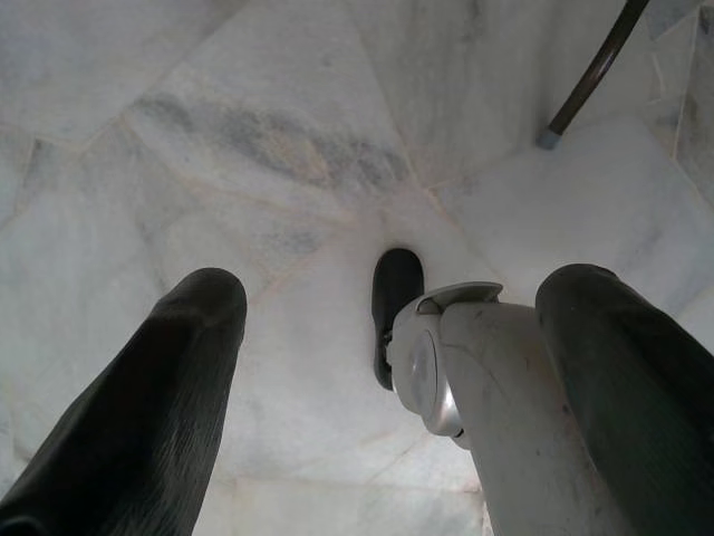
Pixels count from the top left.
The photo places the point at (x=523, y=279) at a depth of 24.3 inches.
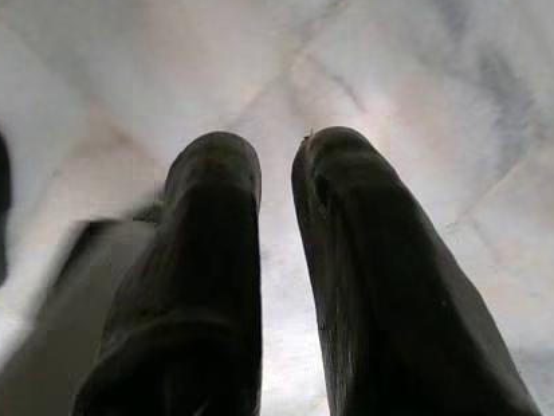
The photo places the point at (x=496, y=271) at a depth of 26.9 inches.
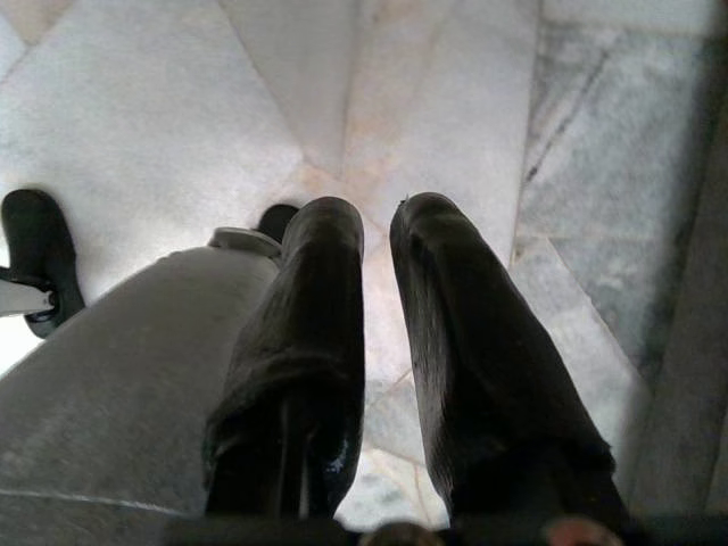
The photo places the point at (x=440, y=94) at a depth of 24.4 inches.
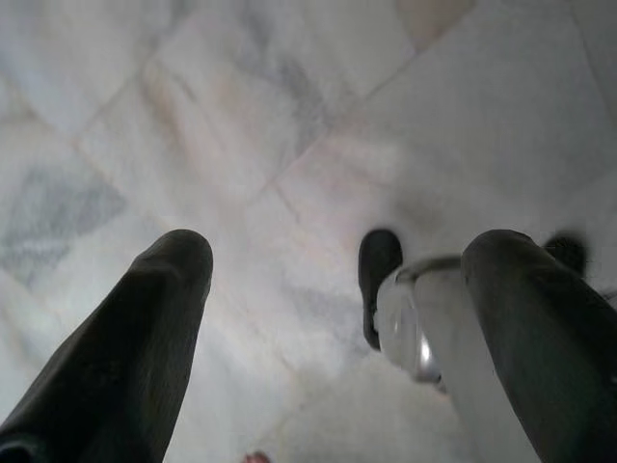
The photo places the point at (x=19, y=105) at a depth of 24.8 inches.
